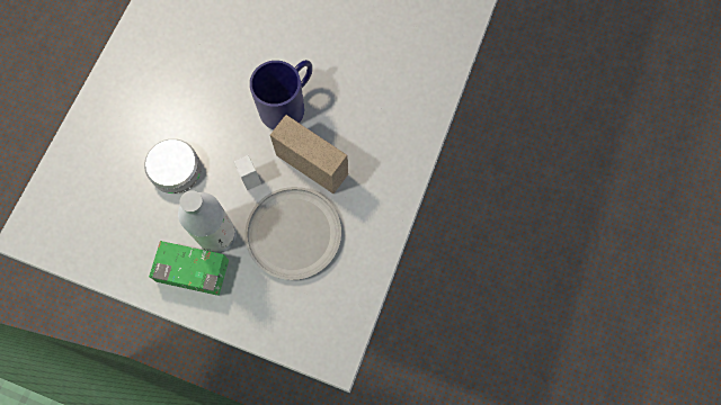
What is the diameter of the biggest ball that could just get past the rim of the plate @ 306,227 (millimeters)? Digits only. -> 144
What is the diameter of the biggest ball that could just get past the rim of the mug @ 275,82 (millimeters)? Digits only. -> 72
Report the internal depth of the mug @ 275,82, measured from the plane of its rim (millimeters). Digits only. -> 95
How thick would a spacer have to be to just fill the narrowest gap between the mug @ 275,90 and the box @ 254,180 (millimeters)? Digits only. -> 74
